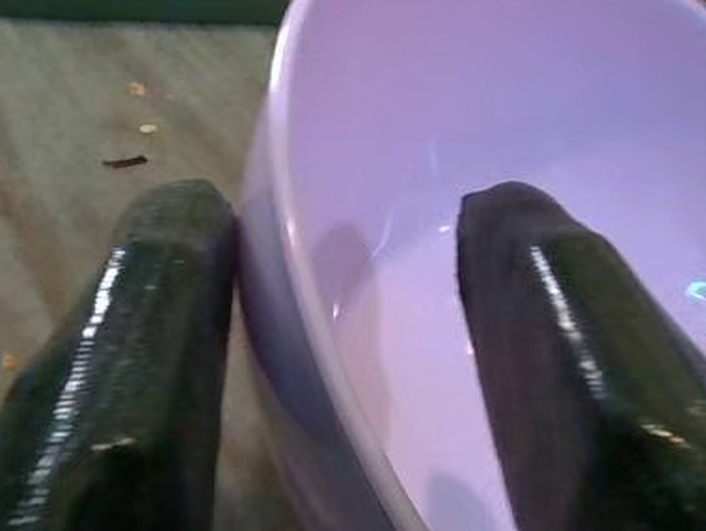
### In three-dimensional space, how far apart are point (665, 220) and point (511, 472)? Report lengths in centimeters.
11.4

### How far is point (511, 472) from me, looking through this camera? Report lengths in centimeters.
8.2

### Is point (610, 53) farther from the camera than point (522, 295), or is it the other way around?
point (610, 53)

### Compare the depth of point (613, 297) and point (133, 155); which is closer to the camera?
point (613, 297)

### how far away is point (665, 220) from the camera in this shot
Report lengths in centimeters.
17.6

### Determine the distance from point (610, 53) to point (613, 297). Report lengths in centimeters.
11.1

